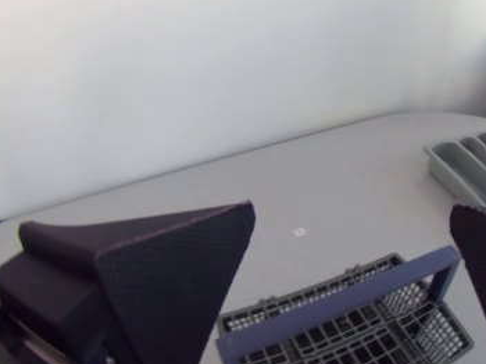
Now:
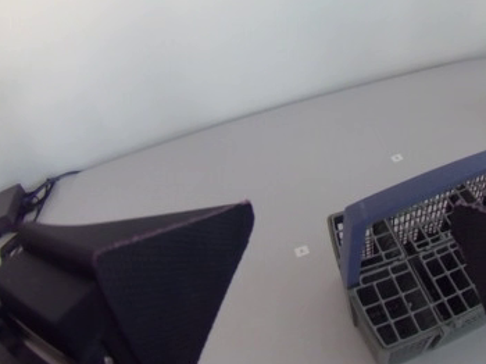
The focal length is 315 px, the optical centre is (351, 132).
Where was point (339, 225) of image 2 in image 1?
[227, 325]
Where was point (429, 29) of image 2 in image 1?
[344, 85]
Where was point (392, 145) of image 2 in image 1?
[295, 216]
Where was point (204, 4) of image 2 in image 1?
[111, 59]
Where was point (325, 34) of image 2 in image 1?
[233, 92]
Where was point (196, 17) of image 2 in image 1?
[103, 72]
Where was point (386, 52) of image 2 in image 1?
[297, 109]
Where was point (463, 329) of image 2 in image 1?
out of view
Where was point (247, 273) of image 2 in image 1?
hidden
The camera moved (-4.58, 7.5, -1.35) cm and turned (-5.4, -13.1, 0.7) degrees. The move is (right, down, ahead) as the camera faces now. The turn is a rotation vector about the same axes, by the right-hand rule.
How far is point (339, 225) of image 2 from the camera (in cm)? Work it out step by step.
In image 1: (227, 325)
Lens distortion: too large to triangulate
Depth ≈ 30.7 cm
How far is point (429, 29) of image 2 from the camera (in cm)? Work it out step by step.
In image 1: (344, 85)
Lens distortion: too large to triangulate
Depth ≈ 77.6 cm
